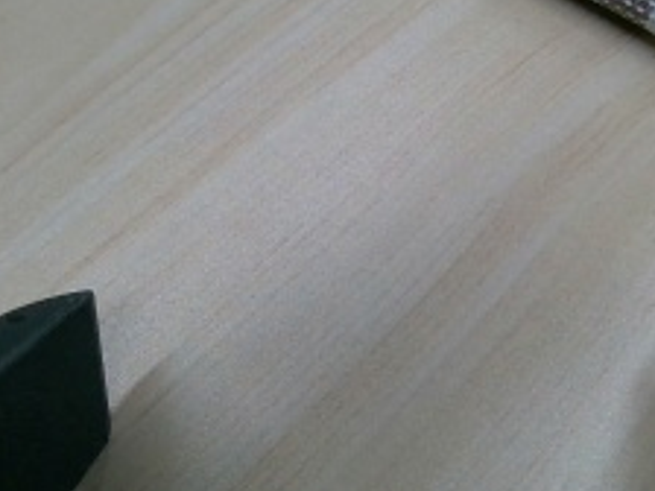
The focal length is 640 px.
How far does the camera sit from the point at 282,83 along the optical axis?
13.1cm

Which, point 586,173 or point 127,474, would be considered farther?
point 586,173

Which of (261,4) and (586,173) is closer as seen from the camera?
(586,173)

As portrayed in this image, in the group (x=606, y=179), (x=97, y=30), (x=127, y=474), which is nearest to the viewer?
(x=127, y=474)

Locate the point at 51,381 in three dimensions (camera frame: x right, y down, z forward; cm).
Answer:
(-3.1, 1.5, 7.2)

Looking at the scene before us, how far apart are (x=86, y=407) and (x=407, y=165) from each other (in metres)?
0.071

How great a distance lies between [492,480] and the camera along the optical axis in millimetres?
93

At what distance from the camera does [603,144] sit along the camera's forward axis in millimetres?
122

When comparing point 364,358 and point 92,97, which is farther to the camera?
point 92,97

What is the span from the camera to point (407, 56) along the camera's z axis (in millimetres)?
134

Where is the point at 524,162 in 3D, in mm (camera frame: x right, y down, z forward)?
(38, -16, 120)

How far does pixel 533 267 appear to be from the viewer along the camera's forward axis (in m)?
0.110

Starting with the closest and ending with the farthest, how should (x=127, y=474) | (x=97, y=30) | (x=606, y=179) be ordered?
1. (x=127, y=474)
2. (x=606, y=179)
3. (x=97, y=30)

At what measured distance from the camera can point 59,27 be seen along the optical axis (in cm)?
14.0

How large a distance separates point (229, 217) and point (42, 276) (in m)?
0.034

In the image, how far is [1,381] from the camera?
0.208 feet

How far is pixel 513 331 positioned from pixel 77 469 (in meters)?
0.068

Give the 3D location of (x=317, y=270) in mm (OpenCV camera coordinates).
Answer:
(-2, 4, 111)

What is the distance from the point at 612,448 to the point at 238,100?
0.306ft

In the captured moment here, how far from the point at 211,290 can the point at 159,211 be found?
0.064 ft

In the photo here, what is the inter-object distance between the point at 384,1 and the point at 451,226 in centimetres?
5.8

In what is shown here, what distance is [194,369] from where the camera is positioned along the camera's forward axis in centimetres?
10.3

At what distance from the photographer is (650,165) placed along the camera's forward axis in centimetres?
11.9
